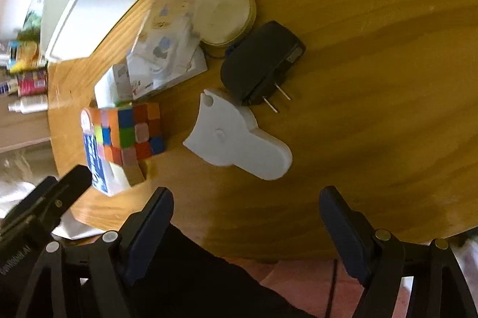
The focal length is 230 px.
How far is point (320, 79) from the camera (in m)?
0.152
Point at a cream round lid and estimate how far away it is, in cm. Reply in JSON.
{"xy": [226, 15], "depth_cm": 15.7}
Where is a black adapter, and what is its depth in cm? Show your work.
Location: (261, 62)
Edge pixels: (235, 100), (298, 38)
Size in the image = √((298 - 235)² + (100 - 38)²) = 88 px
Actual size ≈ 6.0 cm
Depth = focal length × actual size / size in the image = 230 × 6.0 / 88 = 15.7 cm
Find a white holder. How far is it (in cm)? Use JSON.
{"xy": [239, 145], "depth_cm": 17.8}
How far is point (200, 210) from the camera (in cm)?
22.7
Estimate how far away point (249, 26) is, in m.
0.160
